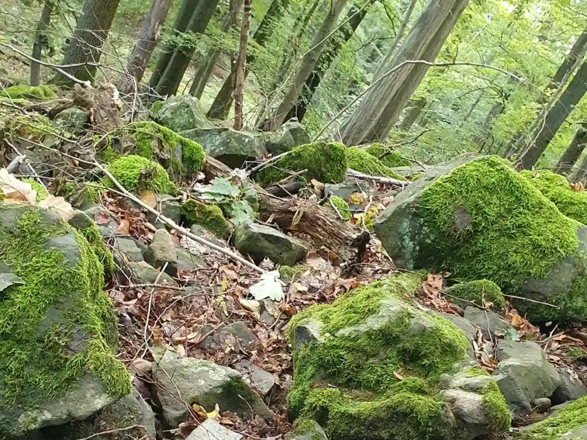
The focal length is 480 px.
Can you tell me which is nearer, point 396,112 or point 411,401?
point 411,401

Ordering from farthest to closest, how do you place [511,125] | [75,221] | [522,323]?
[511,125]
[522,323]
[75,221]

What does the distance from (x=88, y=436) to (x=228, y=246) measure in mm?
2739

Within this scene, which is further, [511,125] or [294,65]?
[511,125]

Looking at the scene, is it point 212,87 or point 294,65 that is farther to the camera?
point 212,87

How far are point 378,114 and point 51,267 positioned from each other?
7.80 m

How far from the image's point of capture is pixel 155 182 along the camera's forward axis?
495 centimetres

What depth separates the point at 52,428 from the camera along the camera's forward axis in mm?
2008

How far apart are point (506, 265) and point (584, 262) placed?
0.64 m

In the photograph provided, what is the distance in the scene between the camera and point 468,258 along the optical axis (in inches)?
170

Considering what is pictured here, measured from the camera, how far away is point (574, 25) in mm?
13438

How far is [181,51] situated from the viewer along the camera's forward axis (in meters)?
11.5

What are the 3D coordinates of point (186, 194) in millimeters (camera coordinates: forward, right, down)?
(5219, -1162, -279)

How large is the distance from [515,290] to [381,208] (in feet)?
6.81

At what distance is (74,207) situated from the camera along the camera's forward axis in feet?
13.4

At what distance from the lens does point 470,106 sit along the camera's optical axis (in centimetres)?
2125

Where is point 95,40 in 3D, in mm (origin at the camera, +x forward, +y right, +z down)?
(8867, -3659, -3327)

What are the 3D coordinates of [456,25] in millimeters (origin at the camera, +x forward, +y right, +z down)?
(12062, 4103, -4884)

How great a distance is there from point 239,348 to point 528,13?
58.1 feet

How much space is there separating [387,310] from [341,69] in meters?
11.1

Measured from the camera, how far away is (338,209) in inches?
221

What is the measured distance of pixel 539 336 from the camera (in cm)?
389

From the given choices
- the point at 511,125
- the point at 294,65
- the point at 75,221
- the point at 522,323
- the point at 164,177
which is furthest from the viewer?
the point at 511,125
